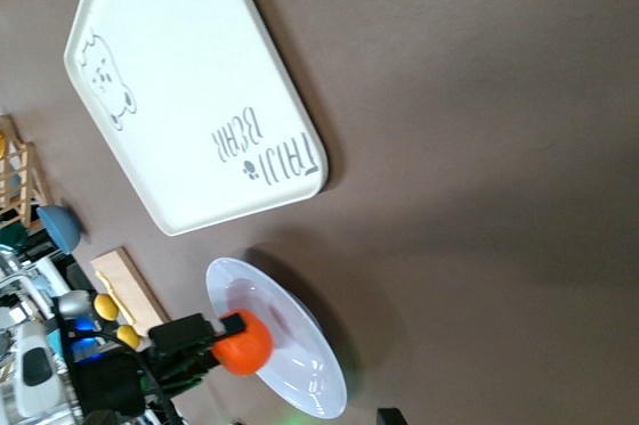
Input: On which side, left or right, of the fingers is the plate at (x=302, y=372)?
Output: right
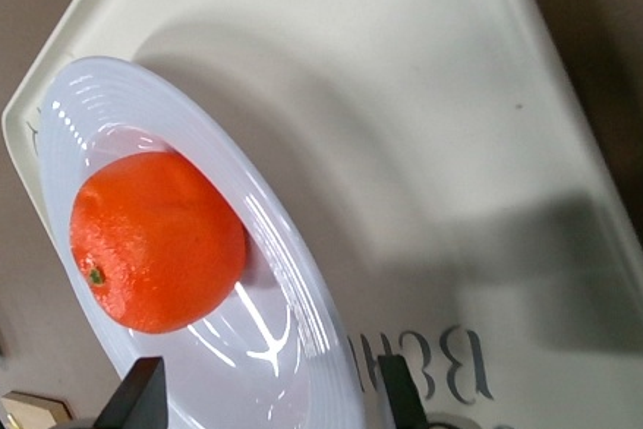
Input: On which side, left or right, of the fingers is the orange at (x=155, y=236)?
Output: left
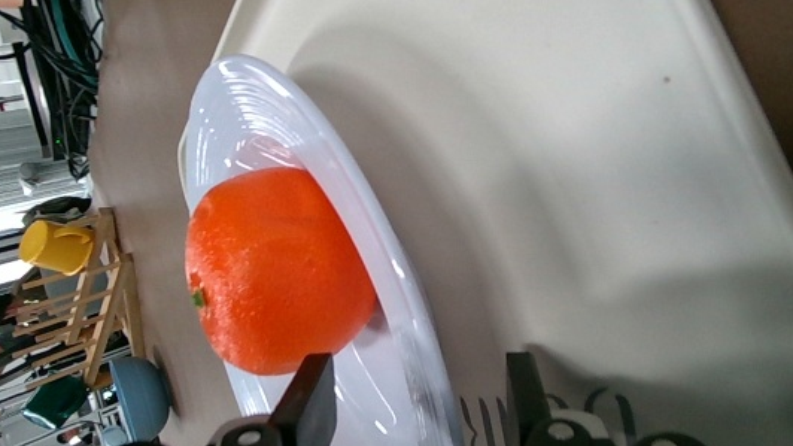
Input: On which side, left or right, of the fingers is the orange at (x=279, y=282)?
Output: left
